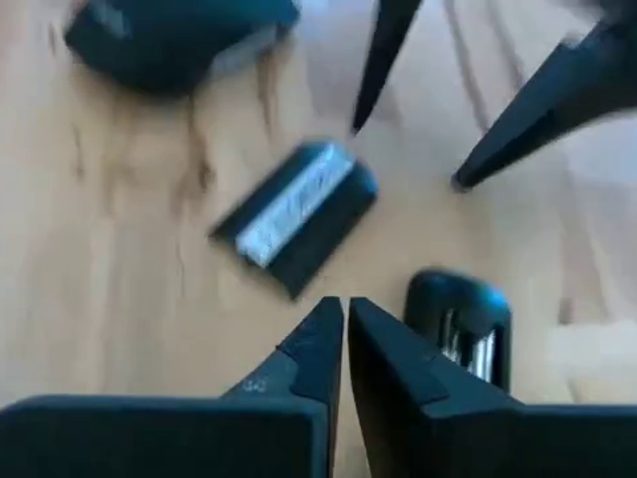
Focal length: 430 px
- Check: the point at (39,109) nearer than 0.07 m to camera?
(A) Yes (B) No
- (B)
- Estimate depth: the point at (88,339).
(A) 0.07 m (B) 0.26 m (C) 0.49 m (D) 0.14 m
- (D)
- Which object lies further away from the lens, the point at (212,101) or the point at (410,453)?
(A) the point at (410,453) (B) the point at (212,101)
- (B)
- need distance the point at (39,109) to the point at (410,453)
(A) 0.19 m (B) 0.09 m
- (A)
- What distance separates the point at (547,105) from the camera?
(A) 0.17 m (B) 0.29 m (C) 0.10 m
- (A)
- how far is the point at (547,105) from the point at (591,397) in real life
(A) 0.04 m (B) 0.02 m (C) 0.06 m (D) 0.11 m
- (D)
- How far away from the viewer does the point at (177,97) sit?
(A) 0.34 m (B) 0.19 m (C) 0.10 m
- (B)
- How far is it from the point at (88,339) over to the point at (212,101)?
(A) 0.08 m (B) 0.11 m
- (B)
